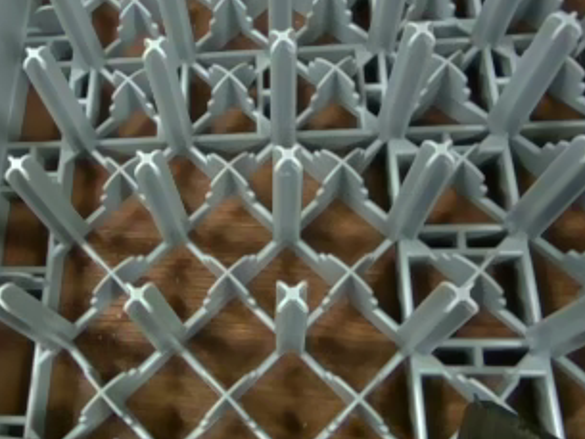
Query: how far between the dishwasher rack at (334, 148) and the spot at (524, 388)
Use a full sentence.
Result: The actual distance between the dishwasher rack at (334, 148) and the spot at (524, 388) is close to 13.7 centimetres.
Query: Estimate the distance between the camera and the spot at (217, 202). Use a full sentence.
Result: In camera coordinates, the spot at (217, 202) has a depth of 31.3 centimetres.
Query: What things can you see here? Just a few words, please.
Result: Grey pegged rack, brown wood-look surface
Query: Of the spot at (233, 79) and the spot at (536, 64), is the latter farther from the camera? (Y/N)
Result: N
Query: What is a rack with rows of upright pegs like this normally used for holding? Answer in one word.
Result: Dishes
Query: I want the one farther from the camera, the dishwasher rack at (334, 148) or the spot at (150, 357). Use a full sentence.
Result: Between the dishwasher rack at (334, 148) and the spot at (150, 357), the more distant from the lens is the dishwasher rack at (334, 148).
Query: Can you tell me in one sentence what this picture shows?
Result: A grey plastic rack with upright pegs and a criss-cross lattice base sits on a brown wood-look surface.
